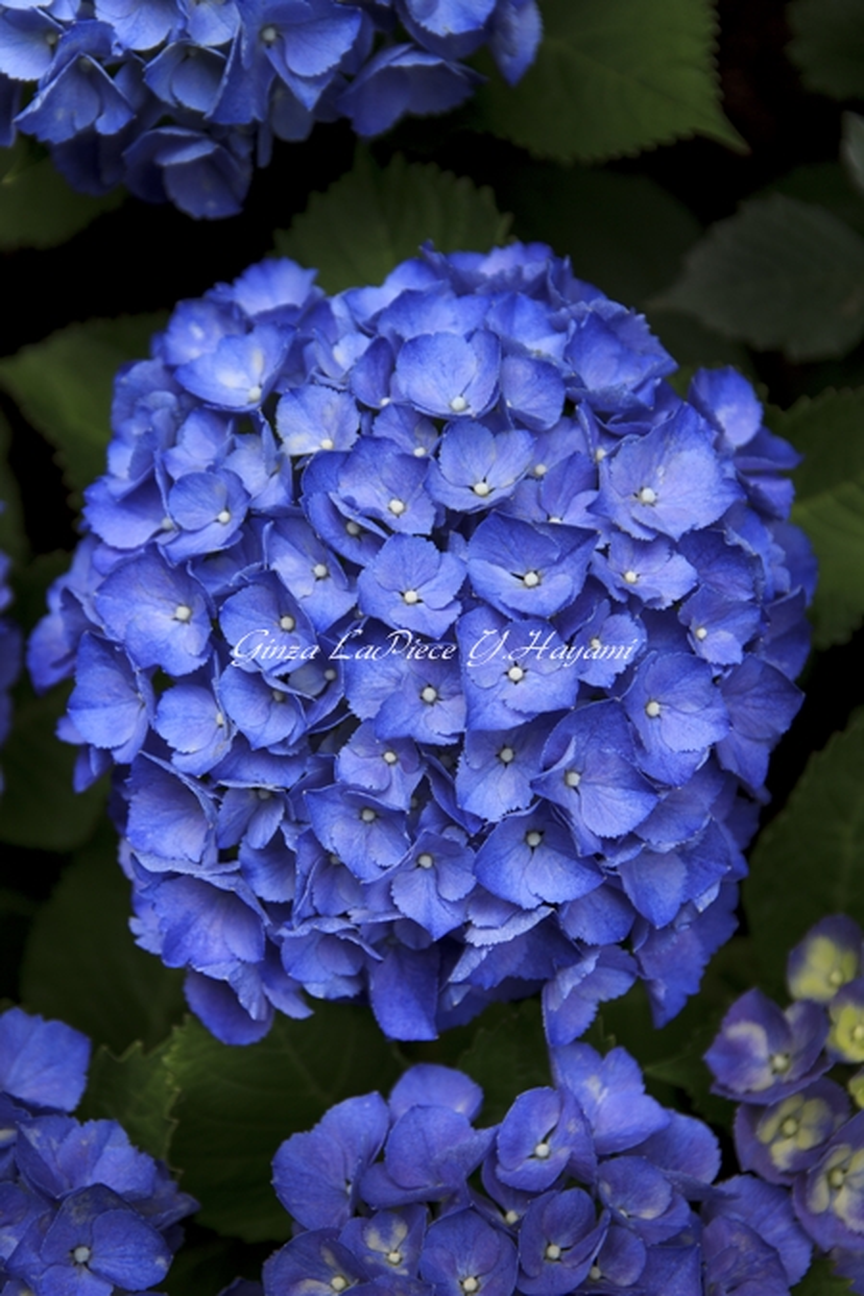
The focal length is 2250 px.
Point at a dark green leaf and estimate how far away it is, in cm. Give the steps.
Position in the image: (264, 1106)
Opposite edges: (187, 1191), (354, 1007)
Apparent size = sqrt((354 - 187)^2 + (1191 - 1007)^2) = 248 px
Physical size: about 6.0 cm
Distance = focal length * physical size / apparent size = 2250 * 6.0 / 248 = 54.4 cm
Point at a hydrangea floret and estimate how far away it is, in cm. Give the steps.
Position in the image: (432, 642)
Opposite edges: (409, 262), (450, 1022)
Apparent size = sqrt((450 - 409)^2 + (1022 - 262)^2) = 761 px
Physical size: about 16.4 cm
Distance = focal length * physical size / apparent size = 2250 * 16.4 / 761 = 48.5 cm
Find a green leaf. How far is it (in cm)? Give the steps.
Position in the image: (388, 221)
Opposite edges: (277, 242), (494, 200)
Apparent size = sqrt((494 - 277)^2 + (242 - 200)^2) = 221 px
Physical size: about 5.7 cm
Distance = focal length * physical size / apparent size = 2250 * 5.7 / 221 = 58.0 cm
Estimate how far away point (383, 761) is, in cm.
47.1
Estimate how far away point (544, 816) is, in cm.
47.4
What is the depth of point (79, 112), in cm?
52.3
